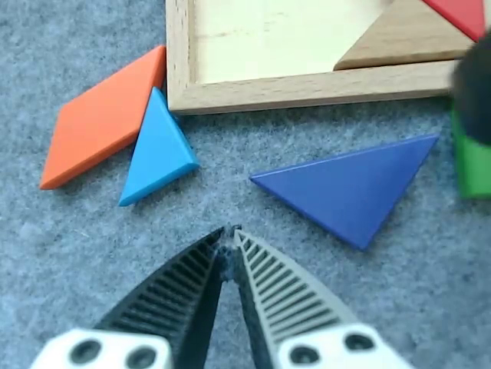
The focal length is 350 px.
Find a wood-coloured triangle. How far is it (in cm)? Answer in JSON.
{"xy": [400, 42], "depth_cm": 12.0}
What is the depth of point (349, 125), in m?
0.129
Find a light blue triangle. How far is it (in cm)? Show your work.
Position in the image: (158, 151)
Endpoints: (135, 145), (198, 165)
Span in the image = √((198 - 135)² + (165 - 145)²) = 66 px
Actual span ≈ 2.6 cm
Distance from the camera = focal length × actual span / span in the image = 350 × 2.6 / 66 = 13.8 cm
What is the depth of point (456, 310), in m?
0.119
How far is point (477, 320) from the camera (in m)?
0.118
